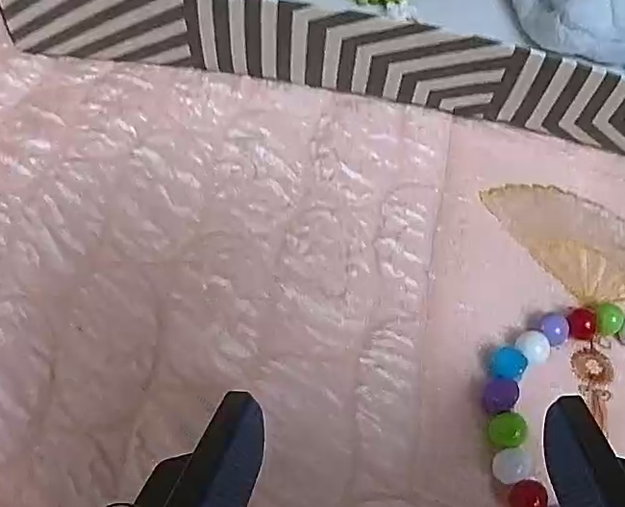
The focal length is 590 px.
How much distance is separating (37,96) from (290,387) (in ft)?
0.447

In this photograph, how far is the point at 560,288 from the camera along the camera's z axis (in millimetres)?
162

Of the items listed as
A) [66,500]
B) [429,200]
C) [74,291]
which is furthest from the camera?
[429,200]

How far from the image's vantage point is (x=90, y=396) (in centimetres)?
13.7

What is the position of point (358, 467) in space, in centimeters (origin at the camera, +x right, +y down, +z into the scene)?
(1.0, 5.0, 13.1)

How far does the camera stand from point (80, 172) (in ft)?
0.563

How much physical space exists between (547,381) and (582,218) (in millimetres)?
60

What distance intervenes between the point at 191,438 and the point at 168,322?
0.103ft

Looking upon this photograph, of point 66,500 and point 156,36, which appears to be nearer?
point 66,500

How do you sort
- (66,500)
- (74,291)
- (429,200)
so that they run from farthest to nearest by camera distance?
(429,200), (74,291), (66,500)

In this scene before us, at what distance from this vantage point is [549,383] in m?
0.145

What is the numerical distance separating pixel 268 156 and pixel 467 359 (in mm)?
84

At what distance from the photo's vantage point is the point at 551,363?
0.487ft

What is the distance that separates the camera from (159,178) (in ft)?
0.566

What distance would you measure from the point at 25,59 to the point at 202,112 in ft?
0.267

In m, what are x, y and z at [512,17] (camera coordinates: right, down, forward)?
(0.080, -0.099, 0.221)

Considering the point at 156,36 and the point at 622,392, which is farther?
the point at 156,36

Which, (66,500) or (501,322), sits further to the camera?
(501,322)

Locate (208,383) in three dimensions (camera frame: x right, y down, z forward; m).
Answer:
(-0.026, 0.031, 0.141)

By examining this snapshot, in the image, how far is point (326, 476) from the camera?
0.427 ft

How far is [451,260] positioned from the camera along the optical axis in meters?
0.165

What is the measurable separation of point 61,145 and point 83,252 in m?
0.042

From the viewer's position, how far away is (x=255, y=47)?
0.598ft
